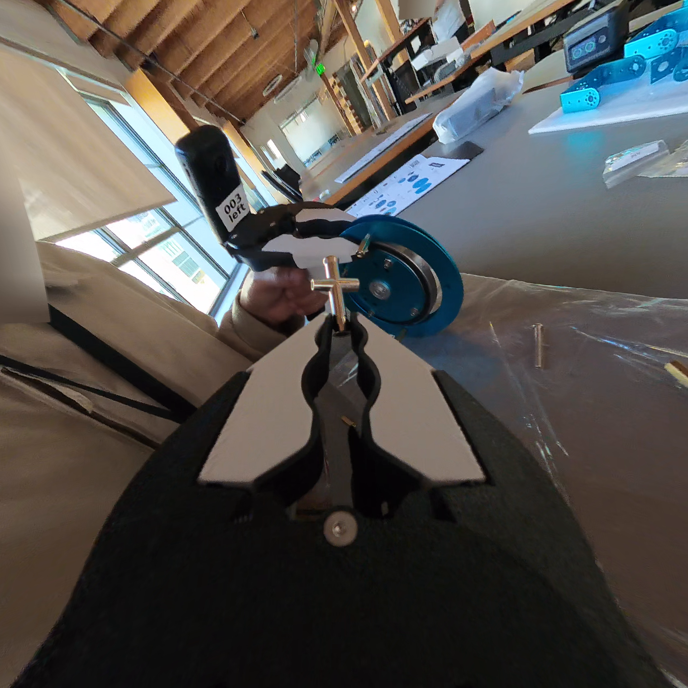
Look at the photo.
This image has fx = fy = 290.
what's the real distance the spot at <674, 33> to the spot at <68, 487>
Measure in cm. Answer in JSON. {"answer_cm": 75.6}
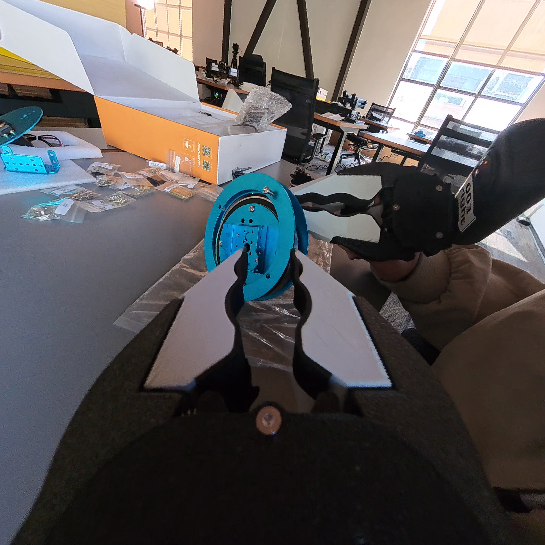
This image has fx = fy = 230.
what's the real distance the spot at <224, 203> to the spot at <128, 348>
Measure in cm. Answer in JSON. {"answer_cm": 16.8}
